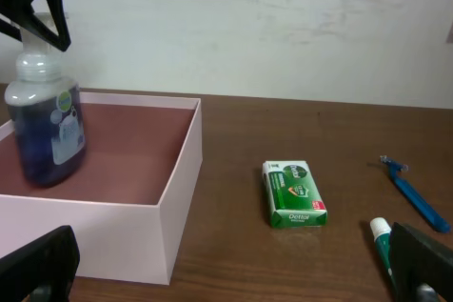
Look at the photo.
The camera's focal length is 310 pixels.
Is the green soap pack too wide to be grasped by fingers that can open only to 9 centimetres?
A. Yes
B. No
B.
The green soap pack is the target. Which way does the blue soap bottle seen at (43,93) have to move in the image to reach it, right or left?
A. left
B. right
B.
The green soap pack remains still. In the picture, must the blue soap bottle travel down or up to get to it?
A. up
B. down
B.
